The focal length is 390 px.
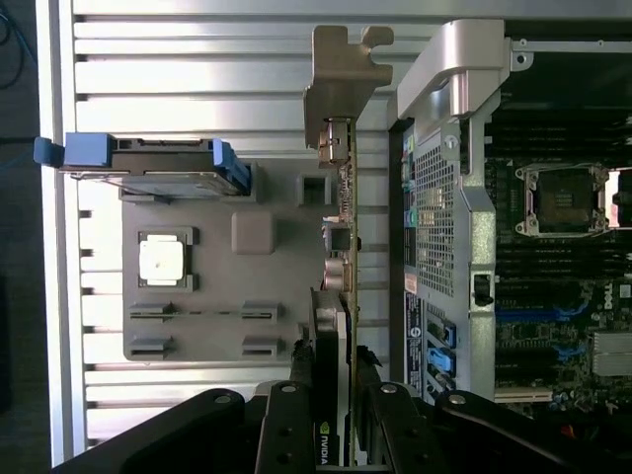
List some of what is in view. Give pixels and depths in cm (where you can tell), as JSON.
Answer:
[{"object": "gpu", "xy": [346, 267], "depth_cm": 14.8}, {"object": "silver bracket", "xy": [342, 83]}]

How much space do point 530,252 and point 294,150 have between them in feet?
0.86

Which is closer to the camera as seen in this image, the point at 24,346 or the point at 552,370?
the point at 552,370

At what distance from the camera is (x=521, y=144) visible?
1.285ft

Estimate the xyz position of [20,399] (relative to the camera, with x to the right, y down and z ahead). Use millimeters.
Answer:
(-1074, 576, 1400)

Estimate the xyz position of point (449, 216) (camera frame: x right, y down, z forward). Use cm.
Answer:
(9.5, -1.8, 27.5)

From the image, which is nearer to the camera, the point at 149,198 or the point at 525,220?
the point at 149,198

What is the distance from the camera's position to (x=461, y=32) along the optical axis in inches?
9.40

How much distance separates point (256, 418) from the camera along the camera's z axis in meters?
0.10

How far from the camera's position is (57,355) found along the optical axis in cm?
40.0

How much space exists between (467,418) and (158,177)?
231mm

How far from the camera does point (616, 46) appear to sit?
24.4 cm

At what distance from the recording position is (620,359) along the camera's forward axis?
39.7 cm

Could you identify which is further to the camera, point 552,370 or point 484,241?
point 552,370

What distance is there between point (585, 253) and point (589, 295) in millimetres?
45

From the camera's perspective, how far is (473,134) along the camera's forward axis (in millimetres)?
255

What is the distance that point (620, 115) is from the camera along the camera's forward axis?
0.39m

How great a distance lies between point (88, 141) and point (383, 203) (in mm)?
272
